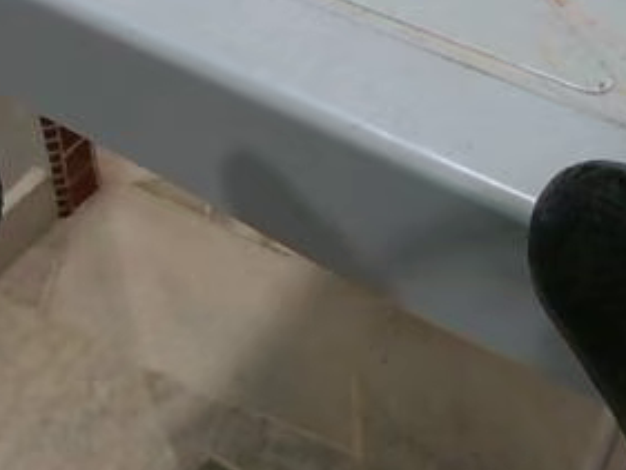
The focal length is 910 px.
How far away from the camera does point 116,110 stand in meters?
0.206

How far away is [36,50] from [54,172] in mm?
830

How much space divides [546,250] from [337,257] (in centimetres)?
9.1

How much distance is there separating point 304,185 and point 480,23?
5.3cm

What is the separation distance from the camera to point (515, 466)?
0.920m

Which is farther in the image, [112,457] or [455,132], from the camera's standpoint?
[112,457]

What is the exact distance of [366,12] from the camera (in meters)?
0.199

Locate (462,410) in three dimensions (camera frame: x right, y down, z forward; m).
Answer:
(0.144, 0.172, 0.948)

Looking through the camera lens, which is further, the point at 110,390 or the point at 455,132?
the point at 110,390

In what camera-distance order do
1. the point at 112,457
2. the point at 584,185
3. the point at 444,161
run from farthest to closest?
the point at 112,457 → the point at 444,161 → the point at 584,185

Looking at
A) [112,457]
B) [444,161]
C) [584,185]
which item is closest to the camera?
[584,185]

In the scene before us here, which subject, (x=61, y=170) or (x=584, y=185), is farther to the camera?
(x=61, y=170)

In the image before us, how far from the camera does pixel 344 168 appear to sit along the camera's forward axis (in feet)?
0.595

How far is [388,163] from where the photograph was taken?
6.93 inches

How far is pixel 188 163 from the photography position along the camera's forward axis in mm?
204

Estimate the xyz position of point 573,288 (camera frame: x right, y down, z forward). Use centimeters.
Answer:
(2.8, 0.5, 10.2)

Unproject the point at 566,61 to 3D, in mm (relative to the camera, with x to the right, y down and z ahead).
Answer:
(52, -36, 193)

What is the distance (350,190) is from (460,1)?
0.055 m

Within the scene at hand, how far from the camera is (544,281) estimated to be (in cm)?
10.9

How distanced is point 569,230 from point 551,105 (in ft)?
0.286

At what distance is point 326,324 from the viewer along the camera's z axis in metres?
0.994

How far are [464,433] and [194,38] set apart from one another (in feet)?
2.625

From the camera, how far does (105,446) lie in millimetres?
904
